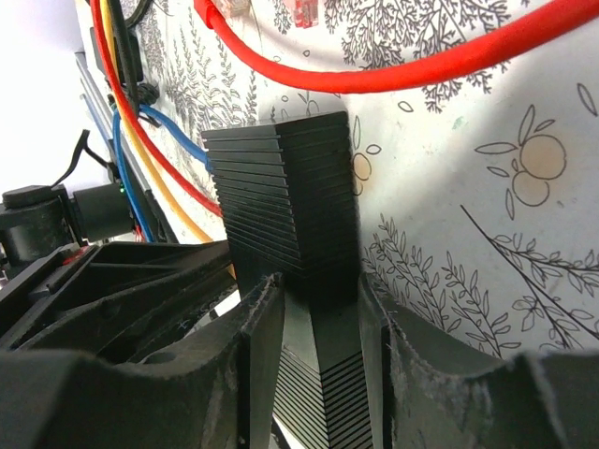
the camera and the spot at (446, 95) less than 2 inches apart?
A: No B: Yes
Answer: A
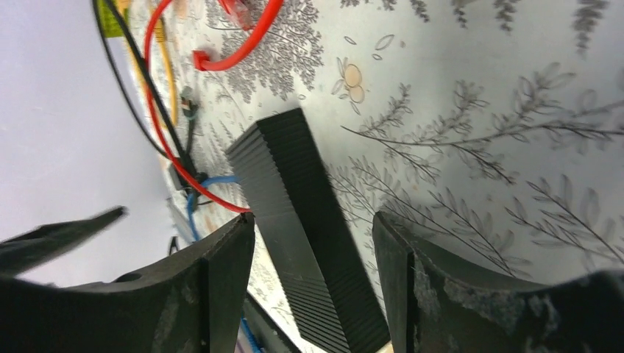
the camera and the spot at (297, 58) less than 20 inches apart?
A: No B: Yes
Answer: B
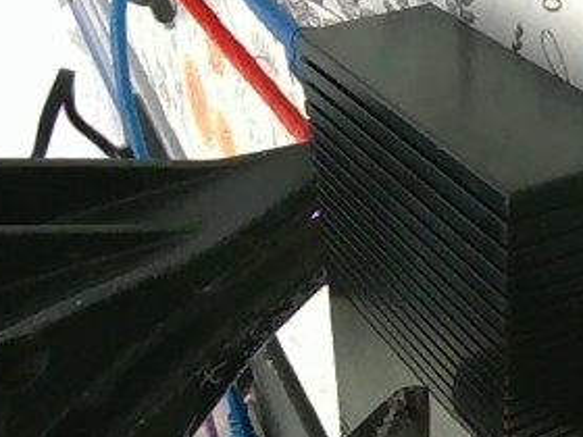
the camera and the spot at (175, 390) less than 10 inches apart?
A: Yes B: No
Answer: A
